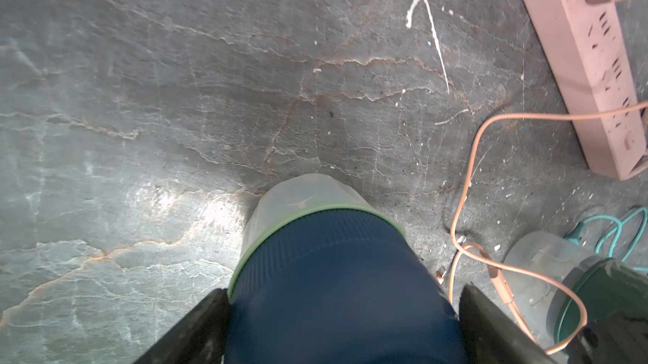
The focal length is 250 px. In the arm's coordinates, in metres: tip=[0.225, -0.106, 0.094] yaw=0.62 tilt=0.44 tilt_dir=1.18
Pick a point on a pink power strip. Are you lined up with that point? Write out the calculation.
Pink power strip: pixel (587, 62)
Spot straight below the gripper: (344, 304)
Offset right in the image ≈ 0.222 m
Offset up in the image ≈ 0.093 m
Image right, in the arm's axes = (cos(yaw), sin(yaw)) = (cos(0.62), sin(0.62)) = (0.814, 0.581)
Image up, in the arm's axes = (-sin(yaw), cos(yaw)) = (-0.581, 0.814)
Move = offset right × image right + offset up × image up = 0.222 × (0.814, 0.581) + 0.093 × (-0.581, 0.814) = (0.127, 0.205) m
New position = tip + move = (0.225, -0.106) + (0.127, 0.205) = (0.352, 0.099) m
Length of the move = √(0.127² + 0.205²) = 0.241 m
Lined up (within 0.02 m)? 0.241 ≥ 0.02, so no
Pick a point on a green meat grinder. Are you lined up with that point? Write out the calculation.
Green meat grinder: pixel (618, 298)
Spot straight below the gripper: (344, 304)
Offset right in the image ≈ 0.218 m
Offset up in the image ≈ -0.067 m, ignoring height (the point only appears above the landing spot because of the viewpoint)
Image right, in the arm's axes = (cos(yaw), sin(yaw)) = (cos(0.62), sin(0.62)) = (0.814, 0.581)
Image up, in the arm's axes = (-sin(yaw), cos(yaw)) = (-0.581, 0.814)
Move = offset right × image right + offset up × image up = 0.218 × (0.814, 0.581) + (-0.067) × (-0.581, 0.814) = (0.216, 0.072) m
New position = tip + move = (0.225, -0.106) + (0.216, 0.072) = (0.441, -0.034) m
Length of the move = √(0.216² + 0.072²) = 0.228 m
Lined up (within 0.02 m)? 0.228 ≥ 0.02, so no
